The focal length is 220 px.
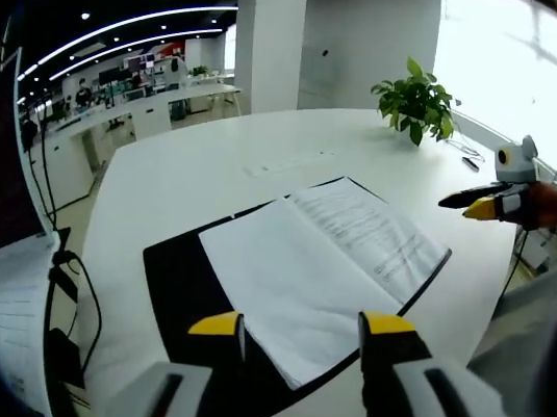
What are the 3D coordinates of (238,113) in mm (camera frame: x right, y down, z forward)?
(-557, -1279, 2754)

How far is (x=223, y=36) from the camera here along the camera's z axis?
534.0 cm

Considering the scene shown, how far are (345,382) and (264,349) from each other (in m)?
0.10

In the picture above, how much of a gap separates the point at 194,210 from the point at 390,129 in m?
1.03

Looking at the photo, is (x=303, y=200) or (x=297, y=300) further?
(x=303, y=200)

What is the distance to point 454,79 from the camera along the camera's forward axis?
4.839 ft

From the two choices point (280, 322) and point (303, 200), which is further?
point (303, 200)

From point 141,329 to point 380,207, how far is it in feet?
1.60

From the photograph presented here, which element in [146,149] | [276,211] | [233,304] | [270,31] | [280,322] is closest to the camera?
[280,322]

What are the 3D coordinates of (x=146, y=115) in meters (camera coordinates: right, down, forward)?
(-1.335, -0.915, 1.753)

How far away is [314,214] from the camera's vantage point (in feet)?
1.33

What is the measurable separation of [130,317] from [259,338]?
19.4cm

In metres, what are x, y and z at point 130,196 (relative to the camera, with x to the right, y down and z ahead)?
(-0.384, -0.035, 0.474)

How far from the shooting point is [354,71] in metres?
2.43

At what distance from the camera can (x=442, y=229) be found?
381mm

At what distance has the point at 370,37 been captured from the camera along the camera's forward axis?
2015 mm

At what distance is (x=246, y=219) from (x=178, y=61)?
14.846 ft

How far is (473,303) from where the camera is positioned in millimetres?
232

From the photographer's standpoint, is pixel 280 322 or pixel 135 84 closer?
pixel 280 322

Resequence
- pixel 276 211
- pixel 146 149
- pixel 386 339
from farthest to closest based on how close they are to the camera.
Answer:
pixel 146 149
pixel 276 211
pixel 386 339

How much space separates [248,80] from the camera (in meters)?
2.48

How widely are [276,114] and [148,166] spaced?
0.69 meters

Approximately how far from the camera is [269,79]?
2.52 m
